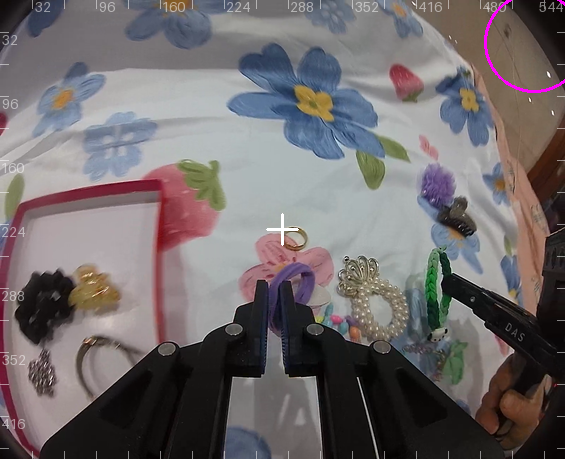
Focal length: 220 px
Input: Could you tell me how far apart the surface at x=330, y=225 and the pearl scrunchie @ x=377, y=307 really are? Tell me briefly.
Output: Best guess: 94 millimetres.
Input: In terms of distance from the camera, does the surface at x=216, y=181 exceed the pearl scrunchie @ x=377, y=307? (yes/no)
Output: Yes.
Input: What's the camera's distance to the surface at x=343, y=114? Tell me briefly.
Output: Approximately 337 millimetres.
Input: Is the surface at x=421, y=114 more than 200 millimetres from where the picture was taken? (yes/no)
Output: Yes.
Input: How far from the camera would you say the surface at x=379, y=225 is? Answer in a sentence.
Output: It's about 227 millimetres away.
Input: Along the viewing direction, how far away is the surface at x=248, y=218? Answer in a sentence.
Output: It's roughly 199 millimetres from the lens.
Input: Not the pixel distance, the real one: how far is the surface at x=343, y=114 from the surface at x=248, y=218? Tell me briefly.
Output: Best guess: 286 millimetres.
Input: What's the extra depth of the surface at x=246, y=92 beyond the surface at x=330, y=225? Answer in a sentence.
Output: It's 72 millimetres farther away.
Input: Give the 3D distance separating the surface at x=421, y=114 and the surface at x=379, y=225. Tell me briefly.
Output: About 421 millimetres apart.
